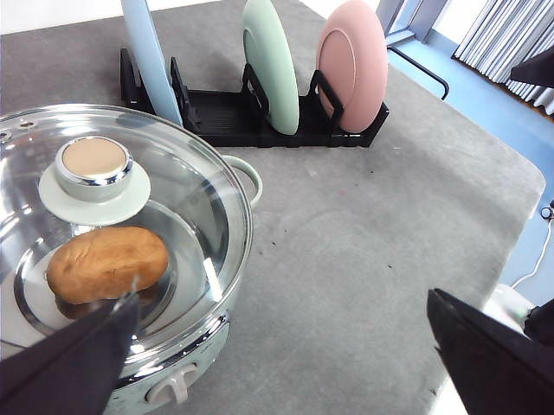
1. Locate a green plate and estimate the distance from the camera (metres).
x=270, y=62, 0.519 metres
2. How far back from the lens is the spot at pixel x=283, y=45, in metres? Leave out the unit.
0.508
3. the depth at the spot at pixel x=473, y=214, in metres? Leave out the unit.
0.685
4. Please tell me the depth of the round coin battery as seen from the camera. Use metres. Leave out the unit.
not in the image
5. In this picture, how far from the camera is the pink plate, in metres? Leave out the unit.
0.586
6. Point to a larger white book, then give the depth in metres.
not found
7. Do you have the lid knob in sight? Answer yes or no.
yes
